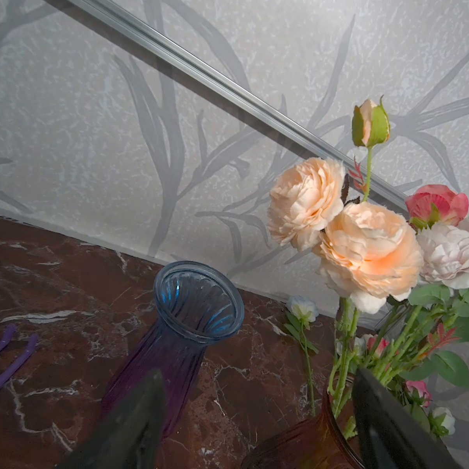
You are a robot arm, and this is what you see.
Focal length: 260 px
**If the brown vase at (312, 445) were pushed a little toward the right edge of the frame, would it get farther from the centre?
1) yes
2) no**
1

**In image terms, which way, left or right, should the gripper shift to go from the brown vase at (312, 445) over to the purple vase at (197, 298)?
1) left
2) right**
1

**If the image is revealed gradually from the bottom up, which of the purple vase at (197, 298) or the brown vase at (312, 445) appears last?
1) the purple vase
2) the brown vase**
1

